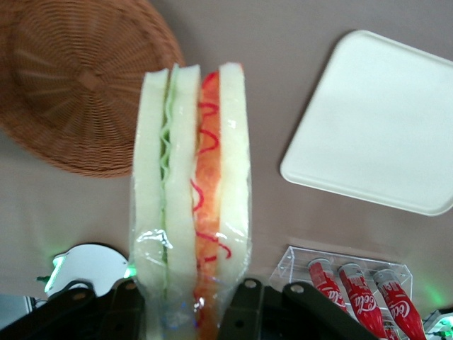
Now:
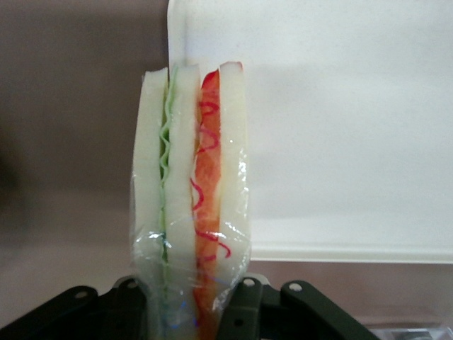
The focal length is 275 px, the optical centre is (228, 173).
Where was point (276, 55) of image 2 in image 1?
[372, 76]
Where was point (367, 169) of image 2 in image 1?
[392, 146]
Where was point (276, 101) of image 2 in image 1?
[363, 99]
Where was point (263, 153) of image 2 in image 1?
[346, 125]
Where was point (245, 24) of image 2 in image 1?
[365, 59]
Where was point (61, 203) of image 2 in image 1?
hidden
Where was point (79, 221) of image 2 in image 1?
hidden
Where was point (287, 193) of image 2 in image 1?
[348, 151]
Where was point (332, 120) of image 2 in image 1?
[385, 115]
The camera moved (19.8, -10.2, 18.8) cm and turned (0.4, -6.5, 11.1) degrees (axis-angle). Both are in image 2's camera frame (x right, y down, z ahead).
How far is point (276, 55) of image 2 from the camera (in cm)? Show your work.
Same point in image 1: (372, 76)
Lens distortion: small
Corrected for the turn = (372, 76) rotated by (-0.4, 6.5, -11.1) degrees = (390, 41)
Shift in x = 390 - 276 = 114 px
Pixels from centre = 390 - 228 = 162 px
Depth = (focal length * move right - pixels from centre * move ahead) / shift = (275 * 19.8 - 162 * 18.8) / 114 = (5445 - 3045.6) / 114 = 2399.4 / 114 = 21.0 cm
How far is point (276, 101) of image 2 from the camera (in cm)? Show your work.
Same point in image 1: (363, 99)
Lens distortion: small
Corrected for the turn = (363, 99) rotated by (-0.4, 6.5, -11.1) degrees = (385, 67)
Shift in x = 385 - 276 = 109 px
Pixels from centre = 385 - 228 = 157 px
Depth = (focal length * move right - pixels from centre * move ahead) / shift = (275 * 19.8 - 157 * 18.8) / 109 = (5445 - 2951.6) / 109 = 2493.4 / 109 = 22.9 cm
